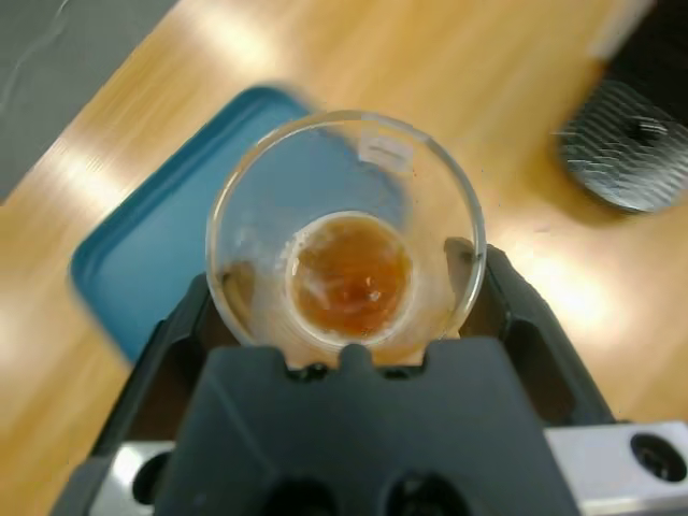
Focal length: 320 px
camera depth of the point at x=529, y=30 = 244 mm
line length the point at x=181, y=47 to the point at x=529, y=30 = 288 mm
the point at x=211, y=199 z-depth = 251 mm
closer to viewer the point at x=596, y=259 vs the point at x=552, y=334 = The point at x=552, y=334
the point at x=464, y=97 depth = 243 mm
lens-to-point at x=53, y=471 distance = 240 mm
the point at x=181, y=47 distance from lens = 273 mm
